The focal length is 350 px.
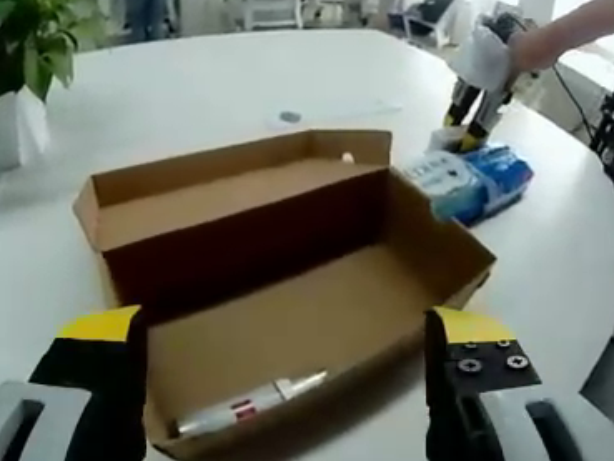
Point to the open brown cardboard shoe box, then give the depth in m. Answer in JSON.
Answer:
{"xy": [288, 278], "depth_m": 0.350}

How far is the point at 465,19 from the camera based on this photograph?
3.880 m

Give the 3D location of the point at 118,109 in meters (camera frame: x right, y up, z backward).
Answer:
(-0.347, 0.214, -0.557)

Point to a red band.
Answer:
[247, 406]

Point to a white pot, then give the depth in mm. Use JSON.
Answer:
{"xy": [7, 132], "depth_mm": 359}

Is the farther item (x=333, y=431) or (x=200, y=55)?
(x=200, y=55)

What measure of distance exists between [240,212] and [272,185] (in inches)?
4.65

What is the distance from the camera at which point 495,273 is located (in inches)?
15.16

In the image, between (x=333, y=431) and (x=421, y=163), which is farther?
(x=421, y=163)

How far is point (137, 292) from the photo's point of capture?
0.275 m

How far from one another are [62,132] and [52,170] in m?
0.119

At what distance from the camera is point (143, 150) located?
0.477 meters

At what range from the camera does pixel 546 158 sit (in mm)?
613

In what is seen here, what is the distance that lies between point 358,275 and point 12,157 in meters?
0.515

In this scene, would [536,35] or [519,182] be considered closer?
[536,35]

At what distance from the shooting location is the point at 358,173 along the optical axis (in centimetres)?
34.6

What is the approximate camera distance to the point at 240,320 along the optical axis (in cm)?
31.0

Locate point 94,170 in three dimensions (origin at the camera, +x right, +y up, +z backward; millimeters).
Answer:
(-299, 74, -429)

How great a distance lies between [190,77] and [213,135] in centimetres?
26.2

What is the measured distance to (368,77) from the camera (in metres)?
0.787
